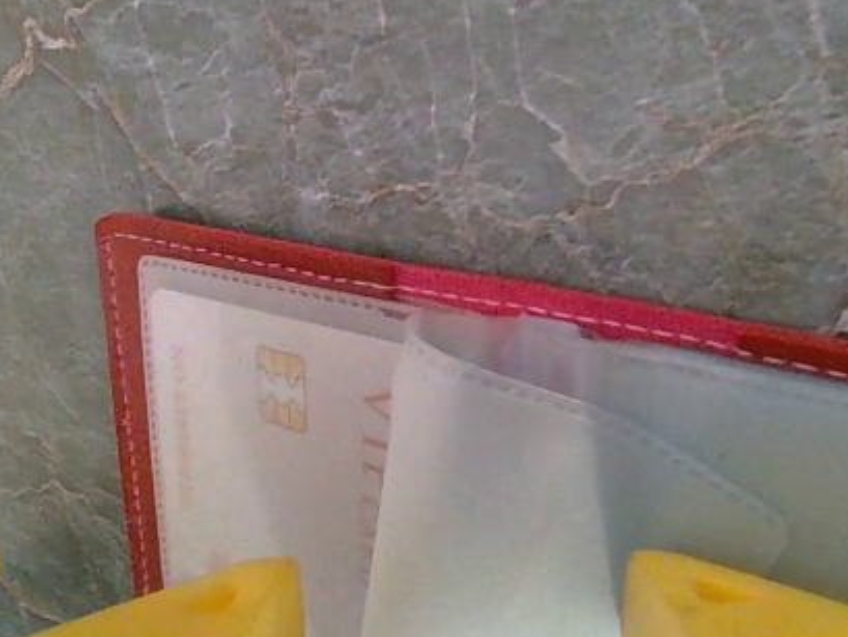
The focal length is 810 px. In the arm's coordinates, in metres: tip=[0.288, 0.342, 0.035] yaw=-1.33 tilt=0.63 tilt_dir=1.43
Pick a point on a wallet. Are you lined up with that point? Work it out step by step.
Wallet: pixel (463, 445)
Going straight down, the gripper lands at: (498, 554)
Gap right in the image ≈ -0.005 m
Gap up in the image ≈ 0.014 m
Image right, in the arm's axes = (cos(yaw), sin(yaw)) = (cos(-1.33), sin(-1.33)) = (0.238, -0.971)
Image up, in the arm's axes = (-sin(yaw), cos(yaw)) = (0.971, 0.238)
Move = gap right · image right + gap up · image up = -0.005 · (0.238, -0.971) + 0.014 · (0.971, 0.238) = (0.012, 0.008) m
New position = tip + move = (0.288, 0.342) + (0.012, 0.008) = (0.300, 0.350) m
Length of the move = √(0.012² + 0.008²) = 0.014 m
Lined up (within 0.02 m)? 0.014 < 0.02, so yes
